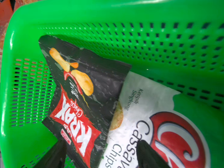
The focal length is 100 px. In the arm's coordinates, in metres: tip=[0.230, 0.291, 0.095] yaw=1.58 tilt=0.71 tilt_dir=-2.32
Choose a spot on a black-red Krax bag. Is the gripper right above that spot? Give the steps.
Black-red Krax bag: at (84, 101)
Where the gripper would land: (121, 126)
Offset right in the image ≈ -0.042 m
Offset up in the image ≈ 0.032 m
Image right, in the arm's axes = (cos(yaw), sin(yaw)) = (cos(1.58), sin(1.58)) = (-0.009, 1.000)
Image up, in the arm's axes = (-sin(yaw), cos(yaw)) = (-1.000, -0.009)
Move = offset right × image right + offset up × image up = -0.042 × (-0.009, 1.000) + 0.032 × (-1.000, -0.009) = (-0.032, -0.042) m
Target = tip + move = (0.230, 0.291) + (-0.032, -0.042) = (0.198, 0.249) m
Distance to move = √((-0.032)² + (-0.042)²) = 0.053 m
Lined up (within 0.02 m)? 0.053 ≥ 0.02, so no
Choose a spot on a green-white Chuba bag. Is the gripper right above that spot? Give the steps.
Green-white Chuba bag: at (147, 125)
Where the gripper would land: (121, 126)
Offset right in the image ≈ 0.033 m
Offset up in the image ≈ 0.008 m
Image right, in the arm's axes = (cos(yaw), sin(yaw)) = (cos(1.58), sin(1.58)) = (-0.009, 1.000)
Image up, in the arm's axes = (-sin(yaw), cos(yaw)) = (-1.000, -0.009)
Move = offset right × image right + offset up × image up = 0.033 × (-0.009, 1.000) + 0.008 × (-1.000, -0.009) = (-0.008, 0.033) m
Target = tip + move = (0.230, 0.291) + (-0.008, 0.033) = (0.222, 0.324) m
Distance to move = √((-0.008)² + 0.033²) = 0.034 m
Lined up (within 0.02 m)? 0.034 ≥ 0.02, so no
